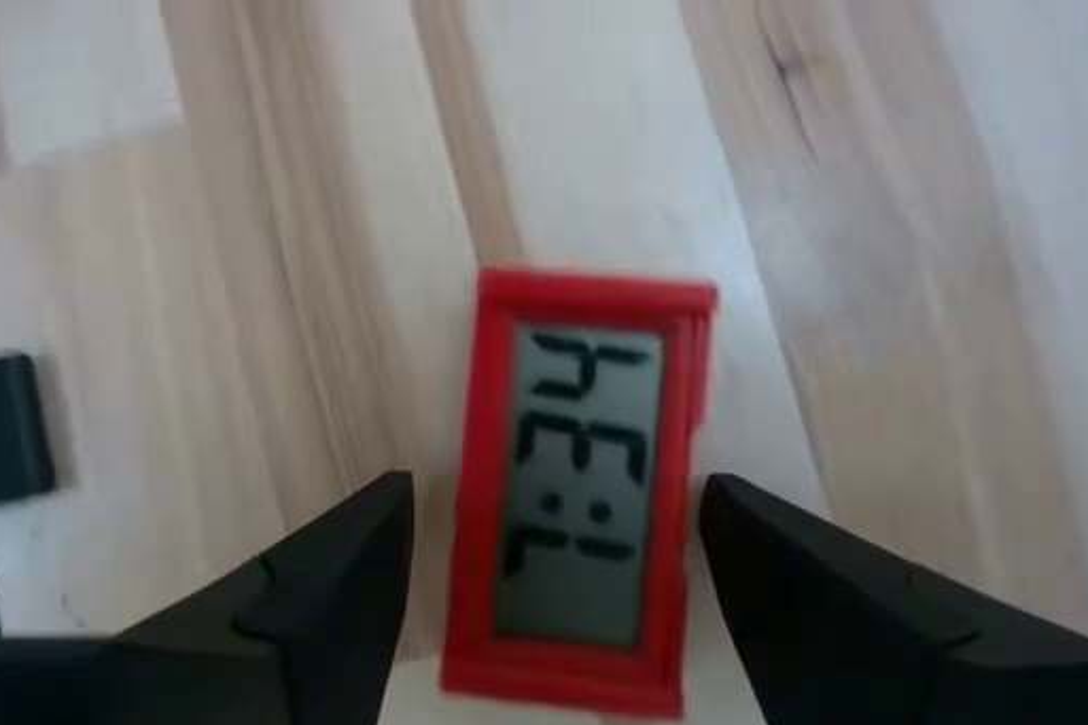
Okay, and how long is the small red clock? No need to be exact.
That's around 61 mm.
I want to know how far the small red clock is from the camera. No need to be exact.
99 mm, roughly.
will need to grip the small red clock, how wide is it
No need to be exact.
Approximately 33 mm.
